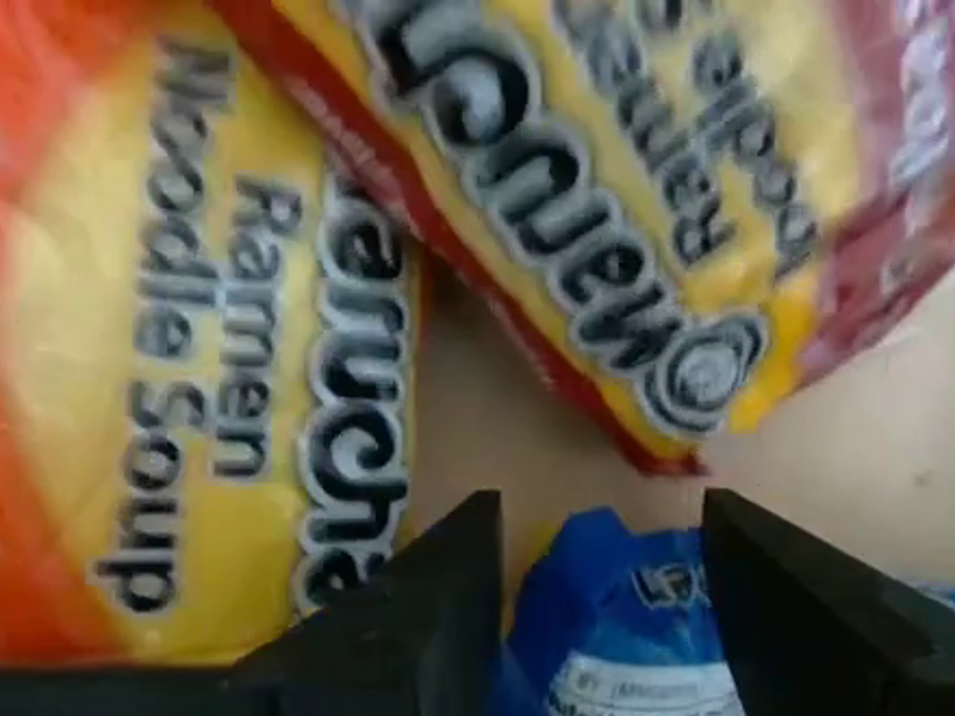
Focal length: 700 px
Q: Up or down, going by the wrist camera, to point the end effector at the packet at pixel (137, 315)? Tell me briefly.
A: Up.
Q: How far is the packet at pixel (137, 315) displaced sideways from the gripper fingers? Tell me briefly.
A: Looks like 58 mm to the left.
